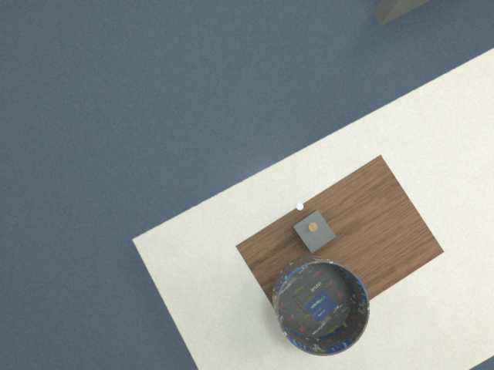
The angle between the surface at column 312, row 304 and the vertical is 90 deg.
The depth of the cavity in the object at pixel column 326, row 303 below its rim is 14 centimeters.
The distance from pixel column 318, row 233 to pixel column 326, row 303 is 18 centimeters.
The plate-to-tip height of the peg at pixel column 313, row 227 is 1 centimeter.
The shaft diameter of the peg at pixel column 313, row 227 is 2 centimeters.
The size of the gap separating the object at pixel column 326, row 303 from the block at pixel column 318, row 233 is 1 centimeter.
